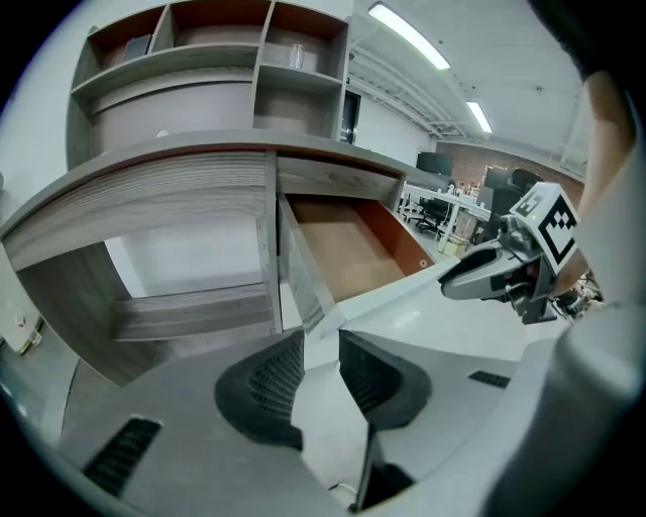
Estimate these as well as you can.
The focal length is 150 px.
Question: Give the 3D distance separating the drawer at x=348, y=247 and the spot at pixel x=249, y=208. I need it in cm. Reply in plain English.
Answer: Straight-line distance, the drawer at x=348, y=247 to the spot at pixel x=249, y=208: 15 cm.

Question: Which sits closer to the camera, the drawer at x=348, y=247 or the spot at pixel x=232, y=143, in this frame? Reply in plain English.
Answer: Of the two, the drawer at x=348, y=247 and the spot at pixel x=232, y=143, the one nearest the camera is the spot at pixel x=232, y=143.

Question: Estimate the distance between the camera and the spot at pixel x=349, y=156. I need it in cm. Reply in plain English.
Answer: Relative to the camera, the spot at pixel x=349, y=156 sits at a depth of 13 cm.

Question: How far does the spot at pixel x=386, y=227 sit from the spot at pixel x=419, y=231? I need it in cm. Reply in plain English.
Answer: A string stretched from the spot at pixel x=419, y=231 to the spot at pixel x=386, y=227 would measure 297 cm.

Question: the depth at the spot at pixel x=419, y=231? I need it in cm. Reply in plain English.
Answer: The spot at pixel x=419, y=231 appears at a camera distance of 263 cm.

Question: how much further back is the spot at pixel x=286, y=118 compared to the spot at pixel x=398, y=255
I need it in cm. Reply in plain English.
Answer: Relative to the spot at pixel x=398, y=255, the spot at pixel x=286, y=118 is further back by 15 cm.

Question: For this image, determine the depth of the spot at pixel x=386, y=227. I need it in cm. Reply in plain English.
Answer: The distance between the lens and the spot at pixel x=386, y=227 is 26 cm.

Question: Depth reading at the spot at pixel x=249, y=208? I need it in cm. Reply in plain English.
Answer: In this image, the depth of the spot at pixel x=249, y=208 is roughly 15 cm.

